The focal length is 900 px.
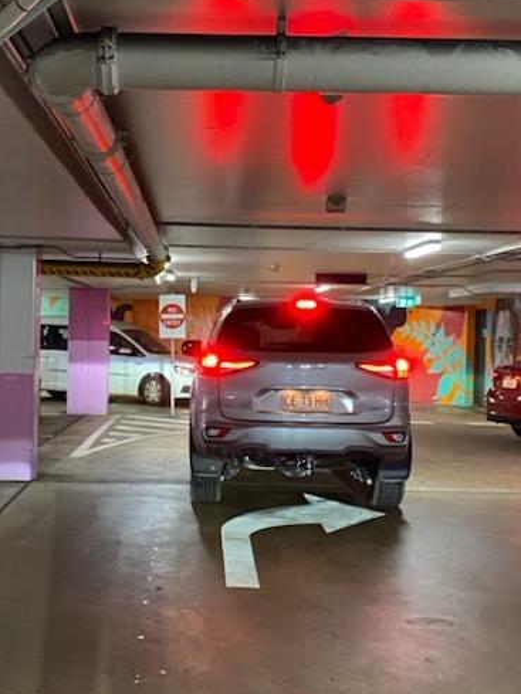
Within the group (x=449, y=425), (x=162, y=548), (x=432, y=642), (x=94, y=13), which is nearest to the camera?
(x=94, y=13)

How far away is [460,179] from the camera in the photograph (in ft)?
25.3

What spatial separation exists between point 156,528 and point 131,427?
8.30 meters

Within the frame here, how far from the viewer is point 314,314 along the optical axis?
7.55 metres

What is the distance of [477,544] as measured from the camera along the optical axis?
7268mm

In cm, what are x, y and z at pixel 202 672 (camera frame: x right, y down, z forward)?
(-28, 152, 424)

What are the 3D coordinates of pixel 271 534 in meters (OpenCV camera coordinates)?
(0.08, 1.49, 7.26)

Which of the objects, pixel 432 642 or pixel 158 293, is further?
pixel 158 293

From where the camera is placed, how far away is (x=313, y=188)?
8196 mm

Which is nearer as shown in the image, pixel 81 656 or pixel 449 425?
pixel 81 656

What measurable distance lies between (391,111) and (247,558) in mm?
3189

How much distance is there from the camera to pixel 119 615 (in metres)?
4.99

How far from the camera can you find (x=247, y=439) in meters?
7.15

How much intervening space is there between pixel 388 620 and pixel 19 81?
352 cm

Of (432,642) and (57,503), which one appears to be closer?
(432,642)

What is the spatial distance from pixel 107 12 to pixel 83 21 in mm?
155

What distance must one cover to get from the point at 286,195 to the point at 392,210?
1557 millimetres

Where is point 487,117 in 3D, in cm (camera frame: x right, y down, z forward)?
(135, -139, 555)

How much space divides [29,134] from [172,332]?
10467mm

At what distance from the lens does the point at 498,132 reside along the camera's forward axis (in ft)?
19.5

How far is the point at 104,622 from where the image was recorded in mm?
4857

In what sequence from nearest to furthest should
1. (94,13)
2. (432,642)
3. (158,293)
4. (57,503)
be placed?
(94,13), (432,642), (57,503), (158,293)

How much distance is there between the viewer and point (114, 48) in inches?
148
